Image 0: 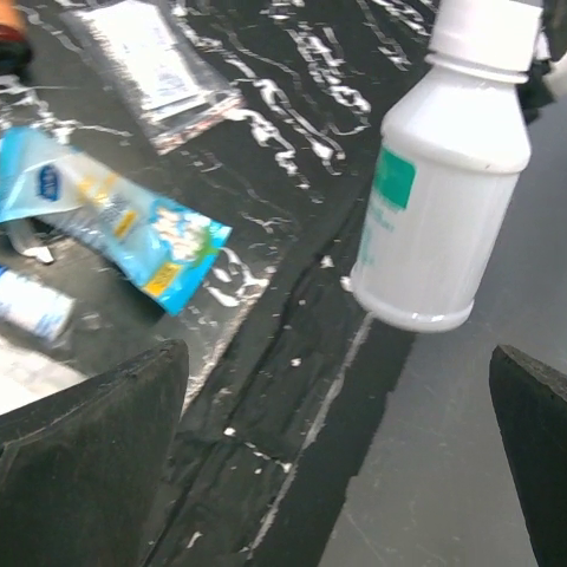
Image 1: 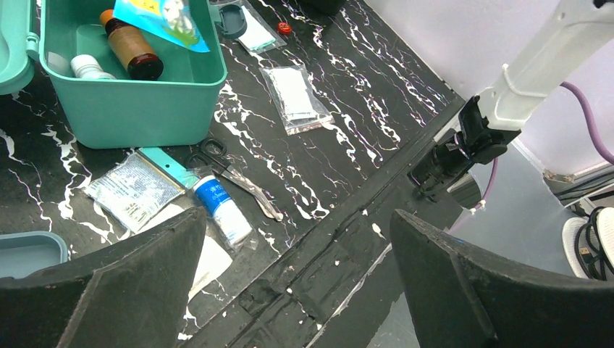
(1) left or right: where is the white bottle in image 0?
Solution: right
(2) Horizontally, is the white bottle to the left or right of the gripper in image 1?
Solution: left
